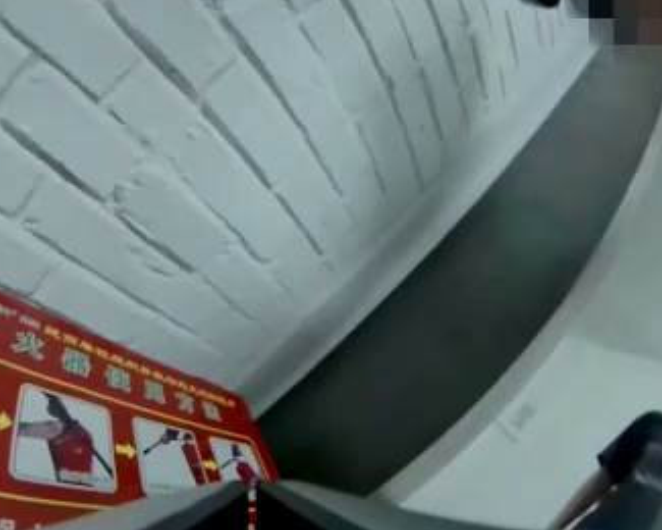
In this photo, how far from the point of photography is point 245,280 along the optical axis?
362 millimetres

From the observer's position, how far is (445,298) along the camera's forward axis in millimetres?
451

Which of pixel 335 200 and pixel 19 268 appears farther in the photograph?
pixel 335 200

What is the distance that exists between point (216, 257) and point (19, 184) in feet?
0.684

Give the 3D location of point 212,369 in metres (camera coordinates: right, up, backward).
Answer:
(-0.162, -0.146, -0.391)

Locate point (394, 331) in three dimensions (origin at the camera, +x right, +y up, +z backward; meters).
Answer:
(0.093, -0.093, -0.451)

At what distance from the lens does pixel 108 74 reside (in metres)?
0.193

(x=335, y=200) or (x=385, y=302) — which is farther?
(x=385, y=302)

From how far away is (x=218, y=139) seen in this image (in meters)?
0.276

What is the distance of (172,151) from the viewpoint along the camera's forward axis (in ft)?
0.826

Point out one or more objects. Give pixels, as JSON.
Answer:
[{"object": "white brick wall", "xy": [86, 58]}]

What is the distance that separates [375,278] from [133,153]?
362mm

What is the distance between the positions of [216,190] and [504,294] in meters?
0.385

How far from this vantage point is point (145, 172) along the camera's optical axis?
0.243m

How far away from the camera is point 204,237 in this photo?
1.006ft

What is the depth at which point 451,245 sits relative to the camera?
498 mm

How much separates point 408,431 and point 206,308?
0.296m
